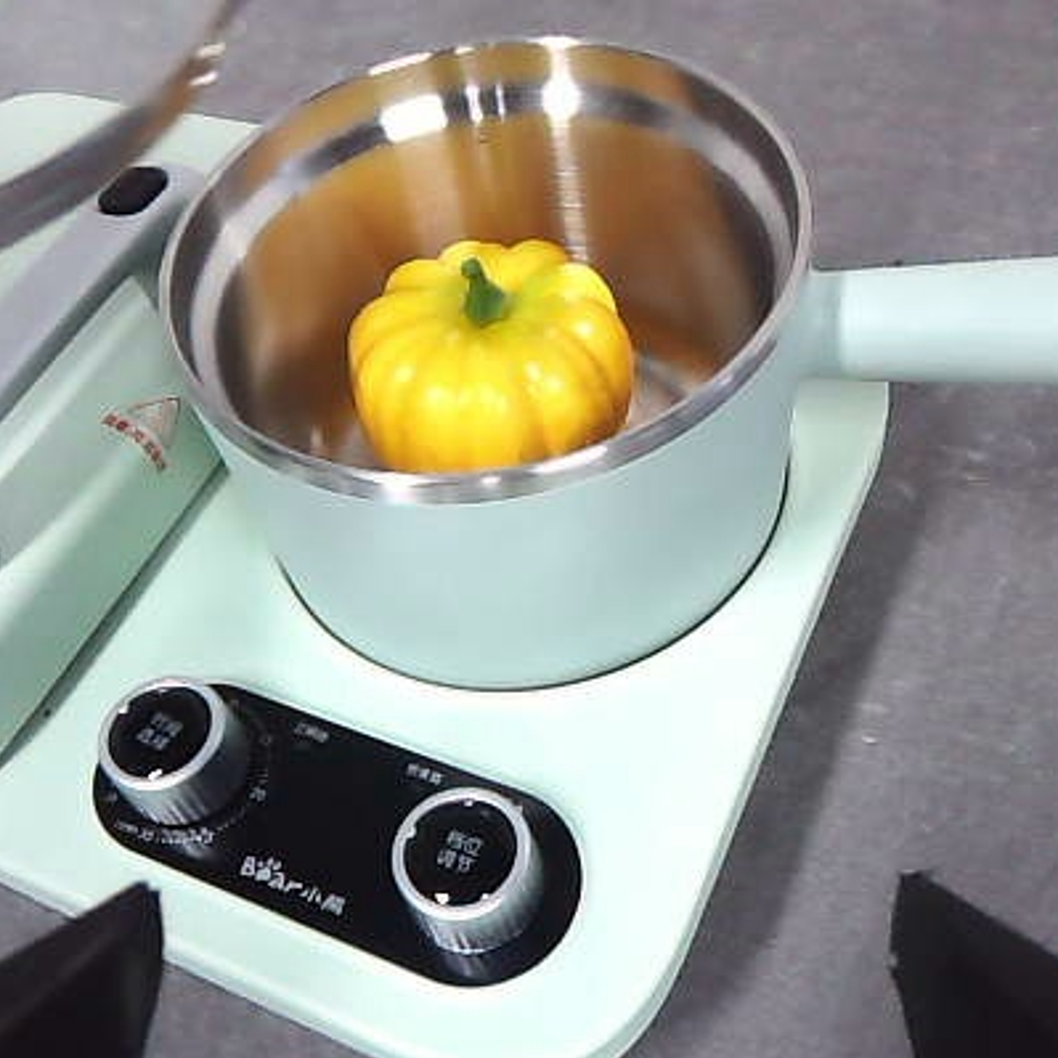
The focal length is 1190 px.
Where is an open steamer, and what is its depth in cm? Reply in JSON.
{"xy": [542, 571], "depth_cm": 27.3}
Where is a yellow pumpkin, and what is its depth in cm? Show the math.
Location: (494, 351)
Edges: (352, 389), (625, 321)
Span in the image = sqrt((625 - 352)^2 + (389 - 321)^2) = 281 px
Actual span ≈ 7.6 cm
Depth = focal length * actual span / span in the image = 1190 * 7.6 / 281 = 32.2 cm
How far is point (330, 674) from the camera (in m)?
0.33
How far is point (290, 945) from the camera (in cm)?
28.5
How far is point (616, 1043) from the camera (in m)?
0.27
